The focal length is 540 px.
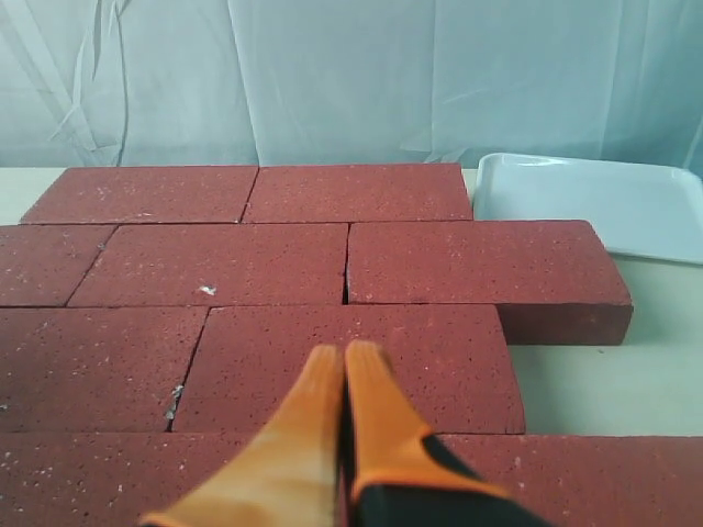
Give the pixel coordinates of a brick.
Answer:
[352, 326]

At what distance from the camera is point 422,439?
79 mm

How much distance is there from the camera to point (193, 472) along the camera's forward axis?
0.339 metres

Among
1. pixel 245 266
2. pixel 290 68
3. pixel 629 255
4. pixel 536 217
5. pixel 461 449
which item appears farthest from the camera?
pixel 290 68

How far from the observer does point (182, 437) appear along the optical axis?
0.358 meters

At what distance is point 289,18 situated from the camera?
0.656 m

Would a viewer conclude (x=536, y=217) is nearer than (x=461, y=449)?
No

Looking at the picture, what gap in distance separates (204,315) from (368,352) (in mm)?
363

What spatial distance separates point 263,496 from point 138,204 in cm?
56.9

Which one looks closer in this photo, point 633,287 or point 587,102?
point 633,287

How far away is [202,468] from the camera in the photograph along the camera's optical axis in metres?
0.340

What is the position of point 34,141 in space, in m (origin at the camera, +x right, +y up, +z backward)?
(-0.454, 0.144, -0.787)

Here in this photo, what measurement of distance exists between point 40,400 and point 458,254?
354mm

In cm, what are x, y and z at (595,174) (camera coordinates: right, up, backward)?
(31.1, 8.4, -68.9)

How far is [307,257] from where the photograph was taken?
0.504 meters

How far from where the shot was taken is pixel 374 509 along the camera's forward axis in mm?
62

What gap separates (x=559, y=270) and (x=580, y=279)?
1.8 centimetres

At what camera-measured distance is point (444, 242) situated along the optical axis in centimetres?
51.3

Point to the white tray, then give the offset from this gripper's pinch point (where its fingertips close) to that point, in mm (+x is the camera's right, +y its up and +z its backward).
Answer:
[582,198], offset (279, 83, -531)
